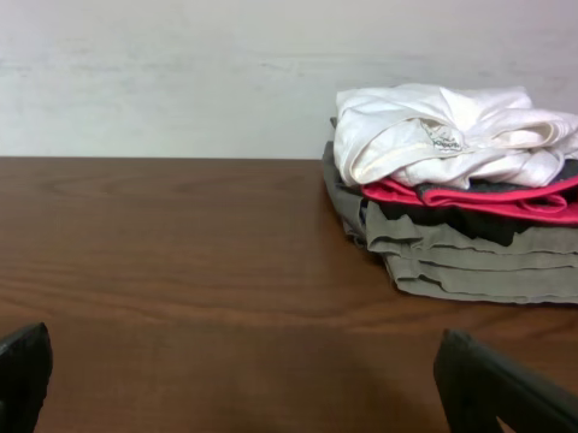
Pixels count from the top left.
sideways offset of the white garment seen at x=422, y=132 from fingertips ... 6.5 inches right
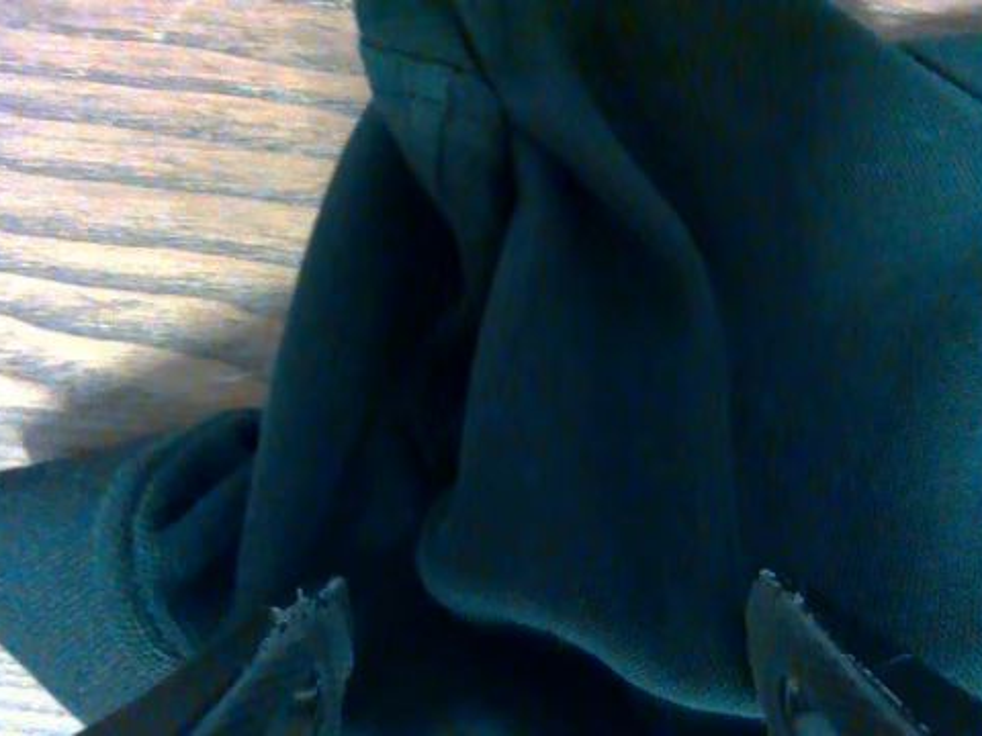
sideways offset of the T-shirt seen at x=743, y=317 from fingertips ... 1.5 inches right
